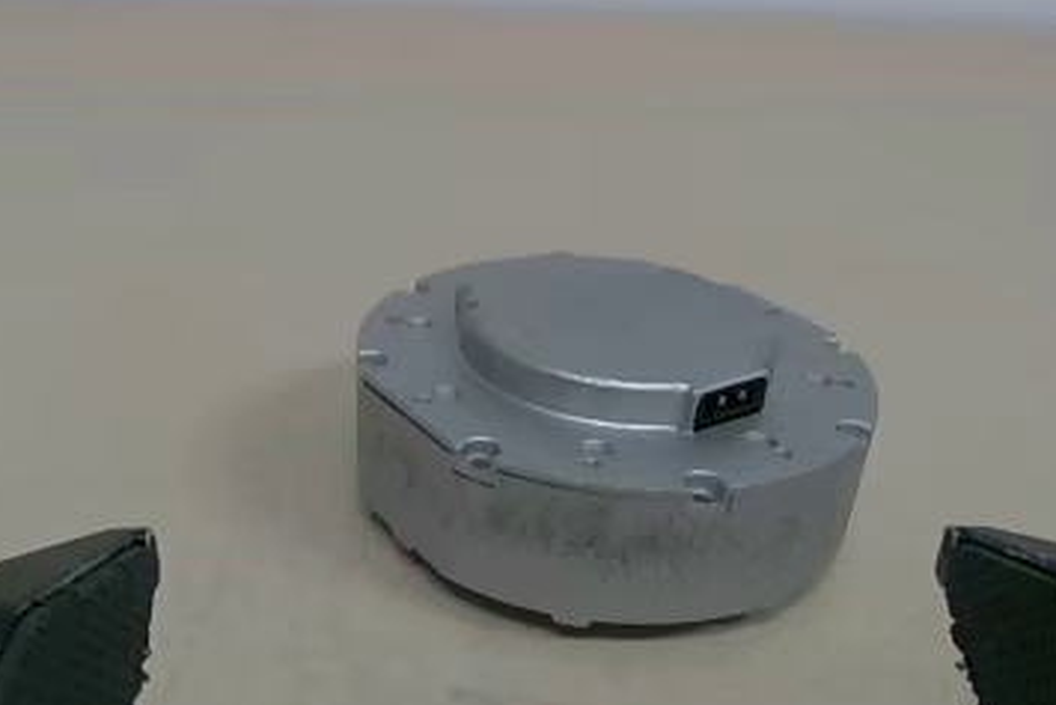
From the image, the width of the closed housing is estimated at 0.081 metres.
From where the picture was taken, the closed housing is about 0.178 metres away.
